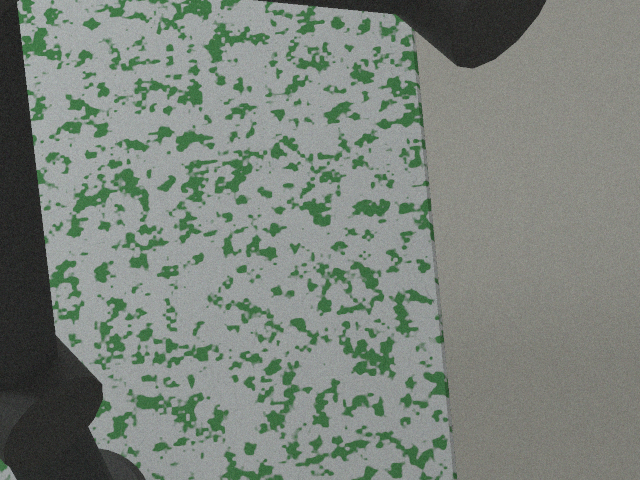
Q1. Which is nearer in depth, the spot at pixel <630, 389> or the spot at pixel <117, 398>? Format: JSON
A1. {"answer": "spot at pixel <117, 398>"}

Q2. Is the spot at pixel <331, 47> more distant from the camera than 200 centimetres? Format: JSON
A2. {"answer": false}

Q3. the depth at the spot at pixel <187, 475> (cm)? Format: JSON
A3. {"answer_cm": 117.6}

Q4. Now find how far the spot at pixel <331, 47> is from the spot at pixel <117, 398>. (Unit: cm) Format: JSON
A4. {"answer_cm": 27.5}

Q5. Camera distance of the spot at pixel <284, 474> (cm)? Format: JSON
A5. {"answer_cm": 117.0}

Q6. Is the spot at pixel <105, 478> less than 70 centimetres away from where the picture was taken? Format: JSON
A6. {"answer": false}

Q7. What's the distance from my viewpoint to the spot at pixel <127, 460> (cm)? Format: JSON
A7. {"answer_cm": 114.9}

